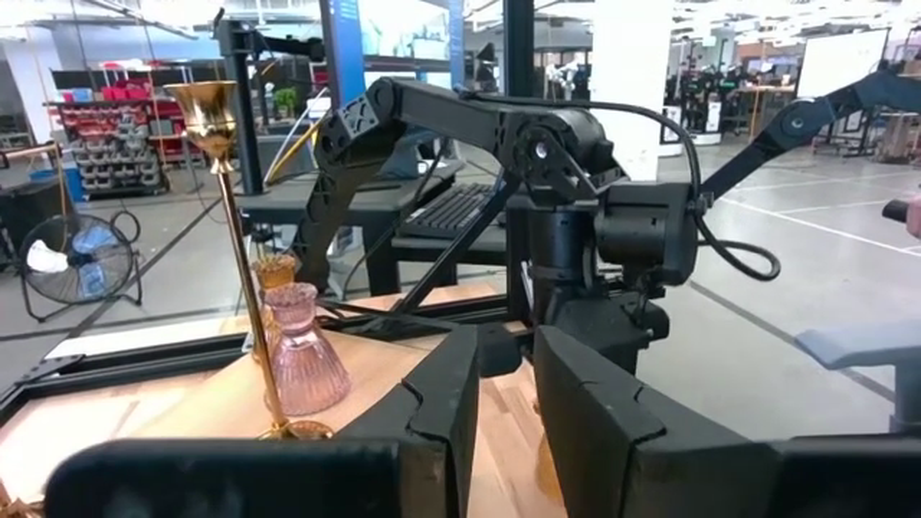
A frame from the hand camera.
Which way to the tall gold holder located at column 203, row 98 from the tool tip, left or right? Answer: Left
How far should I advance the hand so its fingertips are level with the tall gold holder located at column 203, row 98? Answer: Roughly 0.15 m
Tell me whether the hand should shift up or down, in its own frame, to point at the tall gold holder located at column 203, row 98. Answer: Up
